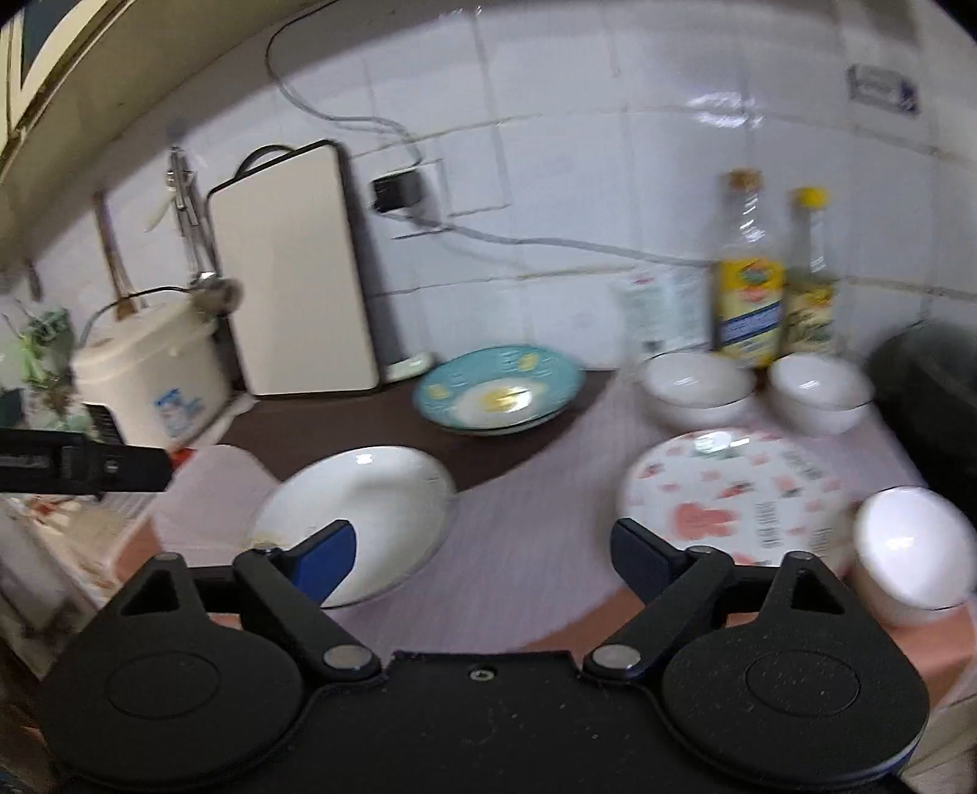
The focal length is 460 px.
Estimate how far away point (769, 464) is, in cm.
36.3
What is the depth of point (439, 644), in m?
0.305
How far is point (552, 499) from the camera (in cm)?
41.3
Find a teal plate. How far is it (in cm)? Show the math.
Location: (486, 389)
Edge pixels: (414, 400), (583, 377)
Apparent size = √((583 − 414)² + (400 − 377)²) = 171 px
Real size ≈ 20.6 cm
Depth = focal length × real size / apparent size = 460 × 20.6 / 171 = 55.4 cm
